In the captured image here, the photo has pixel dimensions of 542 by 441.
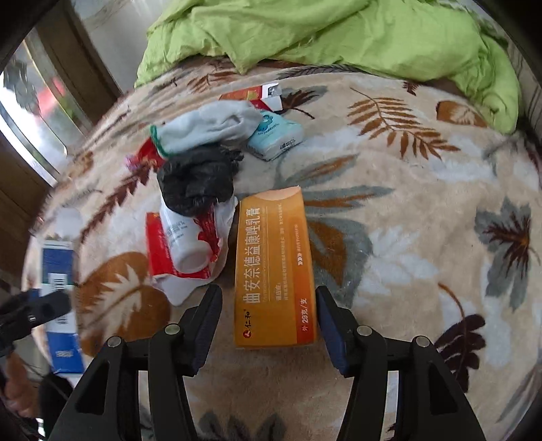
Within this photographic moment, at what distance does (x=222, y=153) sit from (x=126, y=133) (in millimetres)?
318

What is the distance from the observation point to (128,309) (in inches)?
5.62

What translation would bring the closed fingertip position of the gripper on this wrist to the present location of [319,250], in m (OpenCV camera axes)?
(0.036, -0.025, 0.015)

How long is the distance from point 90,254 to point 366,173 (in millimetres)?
308

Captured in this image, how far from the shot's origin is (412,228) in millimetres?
134

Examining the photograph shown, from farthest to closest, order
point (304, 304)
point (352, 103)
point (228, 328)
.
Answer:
1. point (352, 103)
2. point (228, 328)
3. point (304, 304)

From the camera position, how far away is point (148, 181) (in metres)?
0.214

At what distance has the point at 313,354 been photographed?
4.34 inches

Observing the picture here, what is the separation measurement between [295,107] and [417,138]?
158mm

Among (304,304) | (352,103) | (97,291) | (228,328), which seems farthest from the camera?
(352,103)

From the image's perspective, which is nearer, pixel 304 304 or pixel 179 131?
pixel 304 304

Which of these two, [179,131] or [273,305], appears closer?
[273,305]

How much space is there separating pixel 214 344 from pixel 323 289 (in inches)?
3.19

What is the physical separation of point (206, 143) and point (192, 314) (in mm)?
126

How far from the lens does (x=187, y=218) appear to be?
141mm

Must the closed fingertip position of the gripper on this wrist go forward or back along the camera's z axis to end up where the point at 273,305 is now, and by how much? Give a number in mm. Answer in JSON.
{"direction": "back", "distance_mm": 27}

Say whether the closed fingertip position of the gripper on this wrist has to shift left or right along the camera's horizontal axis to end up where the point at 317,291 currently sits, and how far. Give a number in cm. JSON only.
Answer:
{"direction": "right", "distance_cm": 2.7}

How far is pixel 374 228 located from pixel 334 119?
0.477ft

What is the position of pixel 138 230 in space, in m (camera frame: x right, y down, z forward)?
(-0.130, -0.004, 0.183)

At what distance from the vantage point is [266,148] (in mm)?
179

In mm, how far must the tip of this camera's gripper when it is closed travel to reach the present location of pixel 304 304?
33

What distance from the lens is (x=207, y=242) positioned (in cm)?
13.6

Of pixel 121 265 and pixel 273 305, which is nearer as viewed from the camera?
pixel 273 305

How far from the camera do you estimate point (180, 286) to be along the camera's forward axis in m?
0.147

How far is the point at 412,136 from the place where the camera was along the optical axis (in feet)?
0.582

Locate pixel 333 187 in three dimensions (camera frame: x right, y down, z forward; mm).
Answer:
(55, -39, 165)

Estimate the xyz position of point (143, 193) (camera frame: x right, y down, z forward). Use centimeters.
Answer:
(-14.2, -4.7, 20.7)
